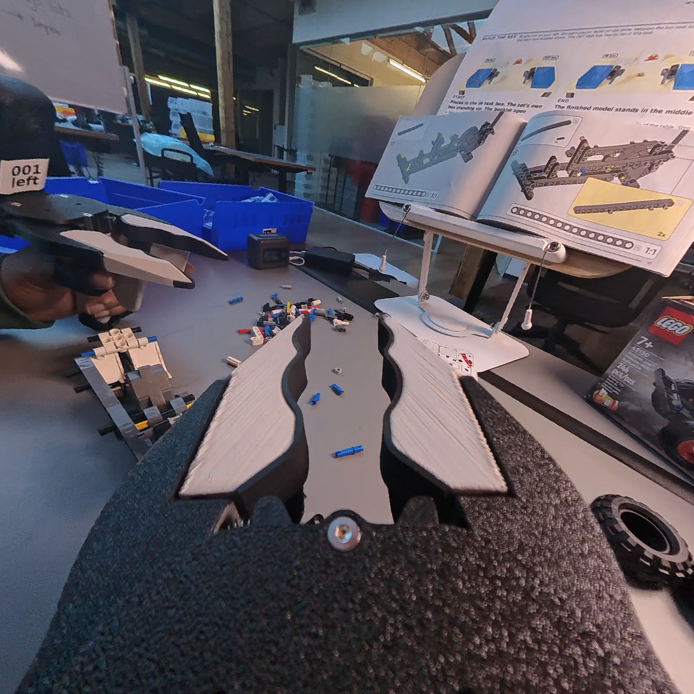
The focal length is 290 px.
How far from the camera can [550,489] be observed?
0.206 feet

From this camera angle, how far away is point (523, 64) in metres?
0.357

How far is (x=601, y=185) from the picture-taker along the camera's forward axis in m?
0.298

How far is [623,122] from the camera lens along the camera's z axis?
0.292m

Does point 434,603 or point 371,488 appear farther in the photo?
point 371,488

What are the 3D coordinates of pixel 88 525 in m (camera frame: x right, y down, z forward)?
(-0.154, 0.106, 0.174)

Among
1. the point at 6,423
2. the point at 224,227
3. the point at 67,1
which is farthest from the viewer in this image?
the point at 67,1

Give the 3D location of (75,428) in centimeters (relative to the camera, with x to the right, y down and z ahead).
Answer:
(-21.0, 6.3, 22.5)

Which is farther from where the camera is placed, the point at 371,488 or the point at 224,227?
the point at 224,227

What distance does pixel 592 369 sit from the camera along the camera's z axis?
176.3 cm

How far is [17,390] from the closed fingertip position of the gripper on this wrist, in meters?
0.297

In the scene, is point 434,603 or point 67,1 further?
point 67,1

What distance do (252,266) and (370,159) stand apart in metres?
4.947

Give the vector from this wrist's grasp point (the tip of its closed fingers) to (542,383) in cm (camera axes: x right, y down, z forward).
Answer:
(26.0, 6.3, 23.5)

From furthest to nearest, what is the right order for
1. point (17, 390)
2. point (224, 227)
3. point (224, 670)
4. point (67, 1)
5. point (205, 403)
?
point (67, 1) → point (224, 227) → point (17, 390) → point (205, 403) → point (224, 670)

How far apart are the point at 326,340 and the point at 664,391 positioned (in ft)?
1.208

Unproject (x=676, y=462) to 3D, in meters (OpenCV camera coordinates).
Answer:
(0.328, 0.115, 0.290)

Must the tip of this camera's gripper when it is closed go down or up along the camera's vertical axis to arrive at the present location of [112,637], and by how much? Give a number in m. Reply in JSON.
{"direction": "down", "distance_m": 0.055}

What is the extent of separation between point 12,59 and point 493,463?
8.879 feet

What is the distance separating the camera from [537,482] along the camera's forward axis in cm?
6.4

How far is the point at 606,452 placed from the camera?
0.297 m

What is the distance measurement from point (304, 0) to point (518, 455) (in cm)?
718.1

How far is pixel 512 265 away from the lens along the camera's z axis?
3.455 m

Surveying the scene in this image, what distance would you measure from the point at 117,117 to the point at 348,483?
3.140 m

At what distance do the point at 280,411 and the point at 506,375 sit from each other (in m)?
0.386

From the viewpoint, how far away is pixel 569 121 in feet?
1.010

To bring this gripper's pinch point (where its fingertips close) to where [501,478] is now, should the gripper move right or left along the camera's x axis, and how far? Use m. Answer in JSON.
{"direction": "right", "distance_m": 0.035}
